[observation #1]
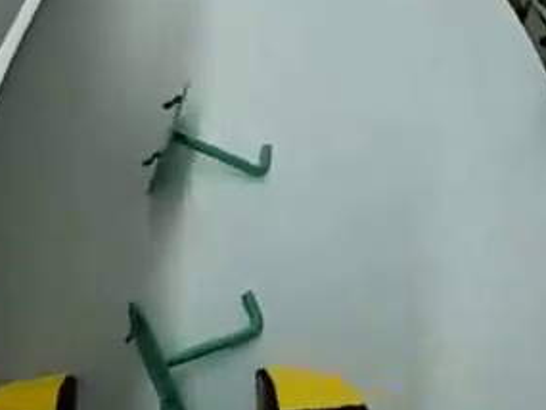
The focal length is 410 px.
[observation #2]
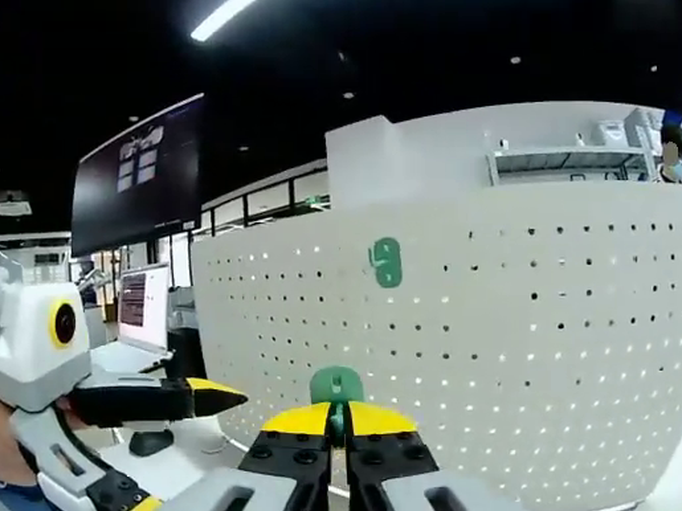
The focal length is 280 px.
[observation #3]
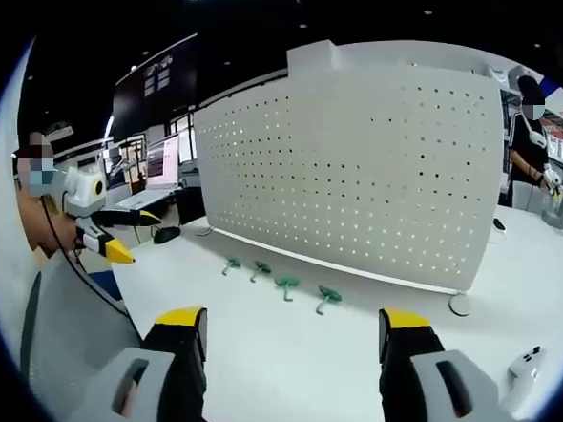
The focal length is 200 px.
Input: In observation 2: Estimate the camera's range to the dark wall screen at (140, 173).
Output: around 57.3 cm
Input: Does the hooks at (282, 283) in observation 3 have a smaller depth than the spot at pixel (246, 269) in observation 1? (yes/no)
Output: no
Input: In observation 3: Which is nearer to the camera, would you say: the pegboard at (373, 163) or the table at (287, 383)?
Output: the table
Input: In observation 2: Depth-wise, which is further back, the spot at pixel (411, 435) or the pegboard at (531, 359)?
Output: the pegboard at (531, 359)
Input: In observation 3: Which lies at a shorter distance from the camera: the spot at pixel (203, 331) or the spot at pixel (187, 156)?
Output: the spot at pixel (203, 331)
